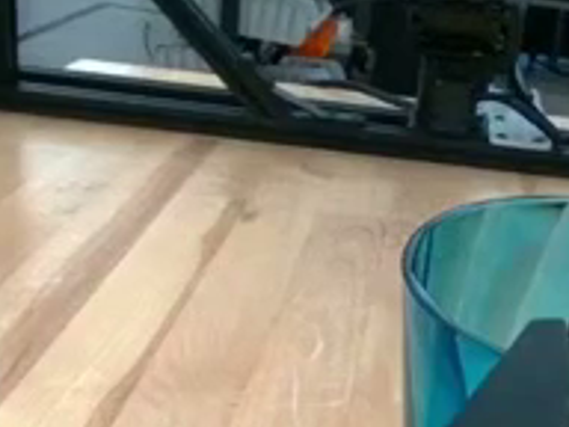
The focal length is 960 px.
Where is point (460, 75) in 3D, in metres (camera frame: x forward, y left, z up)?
(0.721, -0.135, 0.105)

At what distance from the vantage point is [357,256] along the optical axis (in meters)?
0.575

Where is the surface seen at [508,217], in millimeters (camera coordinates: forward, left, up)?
(216, -52, -1)

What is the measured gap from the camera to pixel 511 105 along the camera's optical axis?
764 mm

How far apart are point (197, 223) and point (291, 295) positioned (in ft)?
0.353

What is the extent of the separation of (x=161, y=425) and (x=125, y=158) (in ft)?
1.080

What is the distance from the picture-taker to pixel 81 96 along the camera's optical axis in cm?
79.1

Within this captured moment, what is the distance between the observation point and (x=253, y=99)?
779mm

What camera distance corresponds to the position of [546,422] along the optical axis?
7.5 cm

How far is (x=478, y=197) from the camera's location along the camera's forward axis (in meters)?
0.678

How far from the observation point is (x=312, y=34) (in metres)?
2.886

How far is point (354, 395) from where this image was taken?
0.434 m

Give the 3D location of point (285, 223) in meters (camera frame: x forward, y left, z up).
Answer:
(0.614, -0.004, -0.006)

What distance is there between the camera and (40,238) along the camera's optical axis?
0.578 meters
